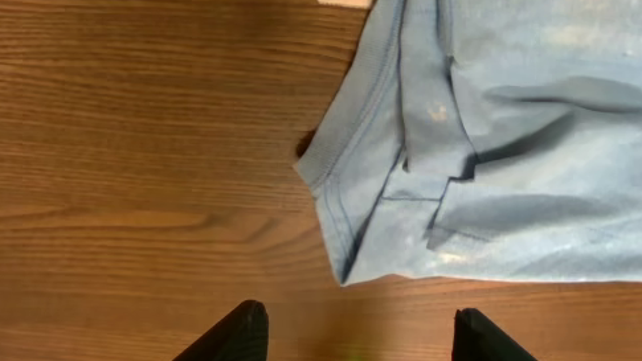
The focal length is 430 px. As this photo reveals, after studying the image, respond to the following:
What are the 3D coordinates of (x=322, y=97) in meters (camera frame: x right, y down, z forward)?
(0.001, -0.044, 0.226)

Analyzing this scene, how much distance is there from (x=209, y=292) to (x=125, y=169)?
0.108 m

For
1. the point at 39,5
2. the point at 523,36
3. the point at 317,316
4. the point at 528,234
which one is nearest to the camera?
the point at 523,36

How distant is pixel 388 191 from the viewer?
0.251 m

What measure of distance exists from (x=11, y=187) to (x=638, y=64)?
364 millimetres

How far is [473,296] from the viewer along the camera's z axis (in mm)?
294

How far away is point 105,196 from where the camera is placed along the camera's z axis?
28.0cm

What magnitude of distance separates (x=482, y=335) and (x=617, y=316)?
0.291 meters

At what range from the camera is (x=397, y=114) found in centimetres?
22.6

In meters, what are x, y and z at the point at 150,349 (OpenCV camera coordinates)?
(-0.138, 0.138, 0.366)

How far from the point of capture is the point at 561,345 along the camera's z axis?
313 millimetres

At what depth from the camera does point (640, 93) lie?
0.202 m

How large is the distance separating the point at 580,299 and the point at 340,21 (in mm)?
248

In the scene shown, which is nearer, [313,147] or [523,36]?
[523,36]

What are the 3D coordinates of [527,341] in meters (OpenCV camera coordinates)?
(0.157, 0.123, 0.314)

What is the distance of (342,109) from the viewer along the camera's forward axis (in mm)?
228

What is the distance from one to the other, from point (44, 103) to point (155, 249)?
0.362 ft

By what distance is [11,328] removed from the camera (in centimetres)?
36.8

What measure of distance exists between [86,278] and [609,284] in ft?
1.203

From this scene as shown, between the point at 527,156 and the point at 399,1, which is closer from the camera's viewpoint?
the point at 399,1

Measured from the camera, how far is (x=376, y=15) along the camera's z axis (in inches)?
7.81

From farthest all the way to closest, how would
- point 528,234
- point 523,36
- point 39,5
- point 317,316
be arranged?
point 317,316 > point 528,234 > point 39,5 > point 523,36

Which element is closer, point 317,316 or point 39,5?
point 39,5
